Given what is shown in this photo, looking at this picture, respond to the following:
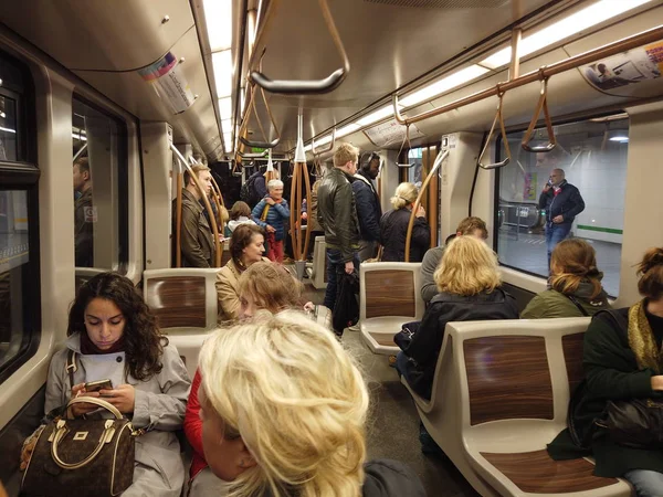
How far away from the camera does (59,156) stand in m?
2.20

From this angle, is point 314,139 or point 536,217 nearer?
point 536,217

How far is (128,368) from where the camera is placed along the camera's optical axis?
1.89m

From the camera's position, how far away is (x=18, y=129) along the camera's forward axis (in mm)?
2045

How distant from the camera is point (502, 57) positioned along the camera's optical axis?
2938 mm

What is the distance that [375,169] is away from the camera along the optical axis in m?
4.91

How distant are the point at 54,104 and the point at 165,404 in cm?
139

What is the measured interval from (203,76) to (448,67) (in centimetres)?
158

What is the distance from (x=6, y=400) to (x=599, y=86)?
3097mm

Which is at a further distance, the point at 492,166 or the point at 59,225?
the point at 492,166

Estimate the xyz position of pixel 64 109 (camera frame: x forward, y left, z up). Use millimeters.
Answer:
(2277, 1231, 640)

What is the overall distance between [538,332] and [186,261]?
3192mm

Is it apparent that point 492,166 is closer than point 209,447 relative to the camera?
No

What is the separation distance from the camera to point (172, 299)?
10.9ft

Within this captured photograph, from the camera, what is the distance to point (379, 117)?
5.30 meters

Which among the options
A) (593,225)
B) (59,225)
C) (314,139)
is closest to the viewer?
(59,225)

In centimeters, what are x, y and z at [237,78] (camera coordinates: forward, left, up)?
(350, 67, 120)

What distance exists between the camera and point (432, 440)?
288 cm

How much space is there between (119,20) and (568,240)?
226 cm

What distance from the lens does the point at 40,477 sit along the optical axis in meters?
1.56

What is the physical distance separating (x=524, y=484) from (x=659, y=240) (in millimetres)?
1693

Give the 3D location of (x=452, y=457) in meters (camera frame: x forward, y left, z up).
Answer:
(2.38, -0.58, -1.01)

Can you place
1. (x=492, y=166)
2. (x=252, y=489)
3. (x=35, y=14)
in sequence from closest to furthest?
(x=252, y=489)
(x=35, y=14)
(x=492, y=166)
